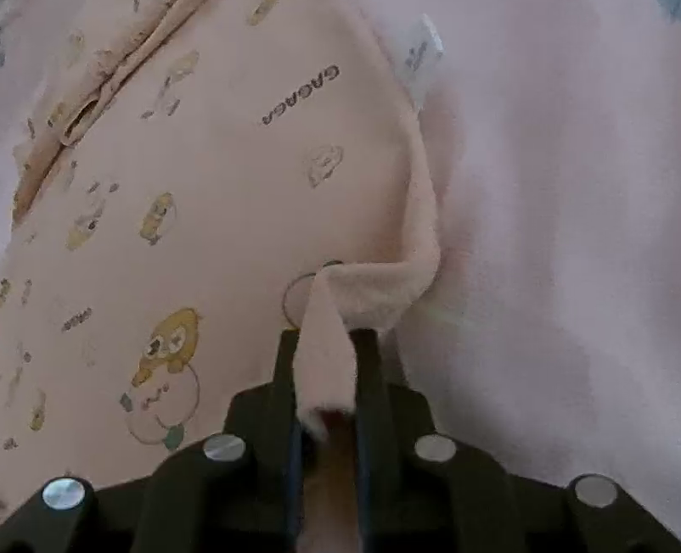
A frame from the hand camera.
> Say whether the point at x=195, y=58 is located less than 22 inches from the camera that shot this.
yes
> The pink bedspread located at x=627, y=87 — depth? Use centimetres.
9
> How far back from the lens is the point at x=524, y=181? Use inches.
4
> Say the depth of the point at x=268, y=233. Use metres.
0.14
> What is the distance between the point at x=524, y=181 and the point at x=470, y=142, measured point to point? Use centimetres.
2
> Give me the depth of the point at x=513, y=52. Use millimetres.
113
